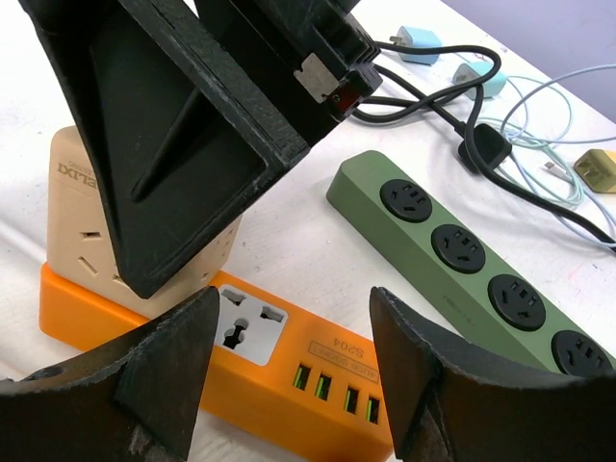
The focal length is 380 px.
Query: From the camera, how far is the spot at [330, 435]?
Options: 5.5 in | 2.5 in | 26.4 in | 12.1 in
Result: 5.5 in
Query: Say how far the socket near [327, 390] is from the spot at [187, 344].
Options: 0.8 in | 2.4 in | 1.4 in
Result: 2.4 in
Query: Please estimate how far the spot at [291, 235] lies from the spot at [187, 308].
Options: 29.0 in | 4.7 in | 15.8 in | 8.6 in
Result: 4.7 in
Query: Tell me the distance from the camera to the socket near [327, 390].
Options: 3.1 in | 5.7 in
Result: 5.7 in
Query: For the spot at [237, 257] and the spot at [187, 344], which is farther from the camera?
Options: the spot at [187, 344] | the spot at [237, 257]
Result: the spot at [237, 257]
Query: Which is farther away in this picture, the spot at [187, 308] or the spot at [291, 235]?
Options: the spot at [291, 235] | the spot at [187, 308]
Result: the spot at [291, 235]
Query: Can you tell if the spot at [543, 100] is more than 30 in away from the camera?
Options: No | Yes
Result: No
